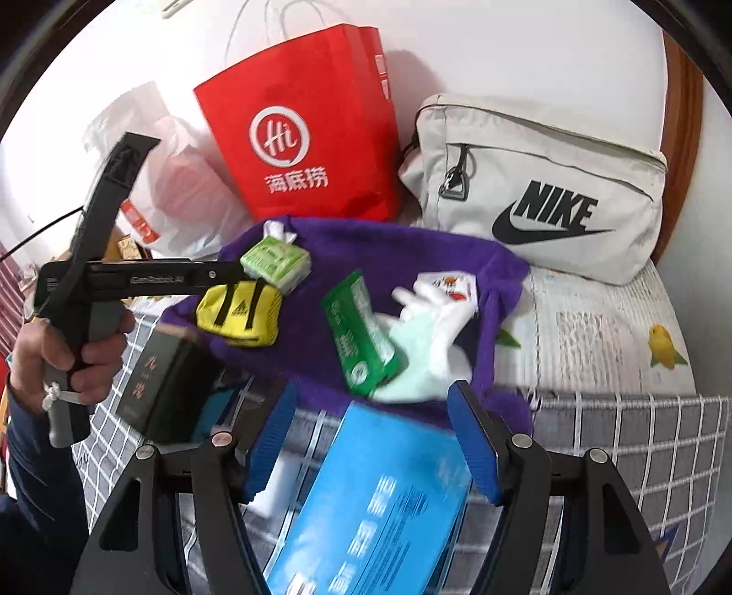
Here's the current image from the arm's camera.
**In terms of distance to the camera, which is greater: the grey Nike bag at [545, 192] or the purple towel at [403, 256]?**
the purple towel

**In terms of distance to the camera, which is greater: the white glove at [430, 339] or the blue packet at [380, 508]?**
the white glove

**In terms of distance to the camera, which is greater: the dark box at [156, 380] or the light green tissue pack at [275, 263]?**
the light green tissue pack

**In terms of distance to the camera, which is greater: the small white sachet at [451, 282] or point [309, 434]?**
the small white sachet at [451, 282]

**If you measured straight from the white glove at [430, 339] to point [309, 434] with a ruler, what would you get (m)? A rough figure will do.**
0.13 meters

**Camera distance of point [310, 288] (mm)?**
319 millimeters

